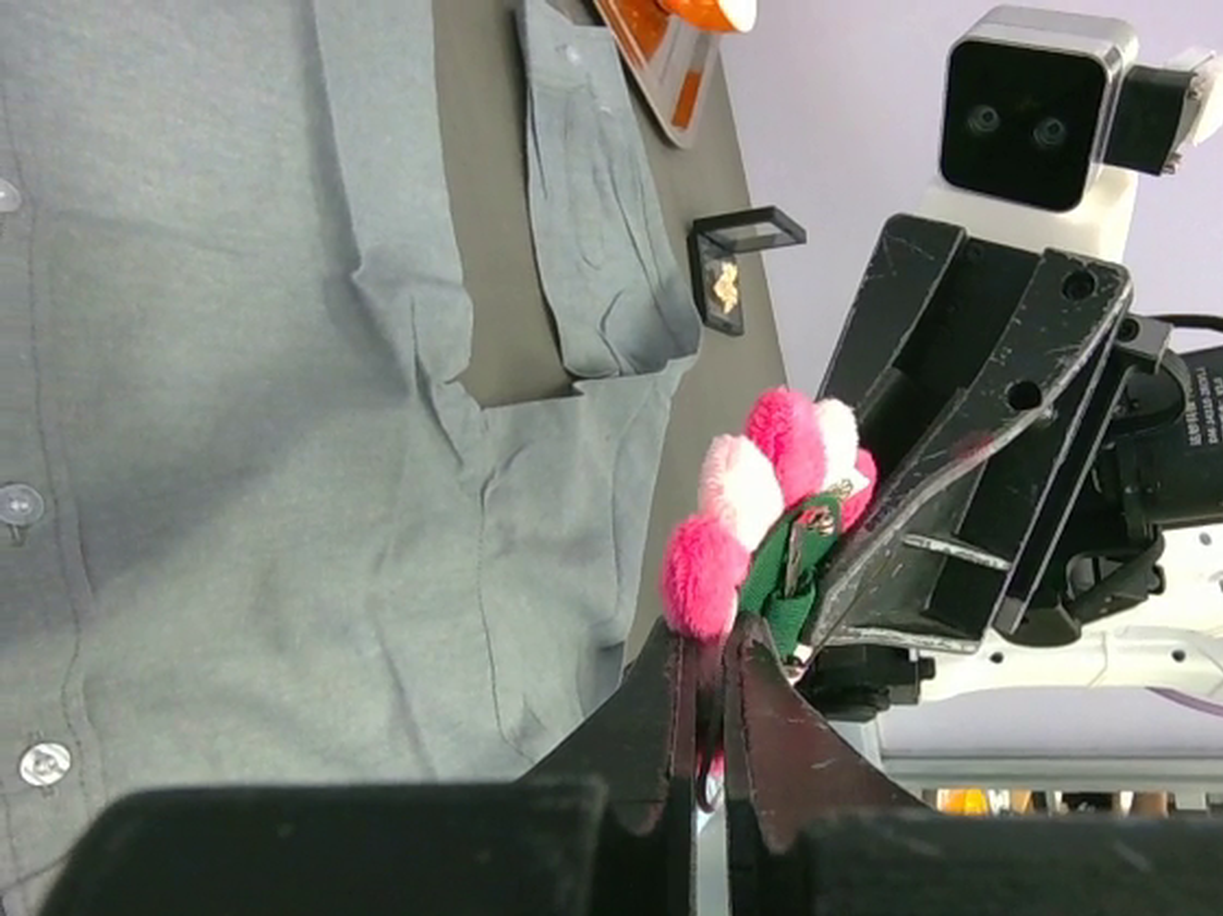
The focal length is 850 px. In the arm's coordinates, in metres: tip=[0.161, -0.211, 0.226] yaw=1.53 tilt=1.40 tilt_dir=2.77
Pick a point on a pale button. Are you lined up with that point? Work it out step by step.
Pale button: at (46, 762)
Spot straight below the gripper: (74, 700)
Error right in the picture: about 0.000 m
Error up in the picture: about -0.017 m
Picture right, in the arm's axes = (cos(yaw), sin(yaw)) = (cos(1.53), sin(1.53)) = (0.041, 0.999)
Picture up, in the arm's axes = (-sin(yaw), cos(yaw)) = (-0.999, 0.041)
Move = error right * picture right + error up * picture up = 0.000 * (0.041, 0.999) + (-0.017) * (-0.999, 0.041) = (0.017, -0.001) m
Target = tip + move = (0.161, -0.211) + (0.017, -0.001) = (0.178, -0.212) m
Length of the move = sqrt(0.017^2 + (-0.001)^2) = 0.017 m
Lined up (within 0.02 m)? 0.017 < 0.02, so yes
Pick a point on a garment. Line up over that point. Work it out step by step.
Garment: at (297, 565)
Spot straight below the gripper: (74, 700)
Error right in the picture: about 0.059 m
Error up in the picture: about 0.054 m
Picture right, in the arm's axes = (cos(yaw), sin(yaw)) = (cos(1.53), sin(1.53)) = (0.041, 0.999)
Picture up, in the arm's axes = (-sin(yaw), cos(yaw)) = (-0.999, 0.041)
Move = error right * picture right + error up * picture up = 0.059 * (0.041, 0.999) + 0.054 * (-0.999, 0.041) = (-0.052, 0.061) m
Target = tip + move = (0.161, -0.211) + (-0.052, 0.061) = (0.109, -0.150) m
Length of the move = sqrt((-0.052)^2 + 0.061^2) = 0.080 m
Lined up to begin with (within 0.02 m)? 0.080 >= 0.02, so no
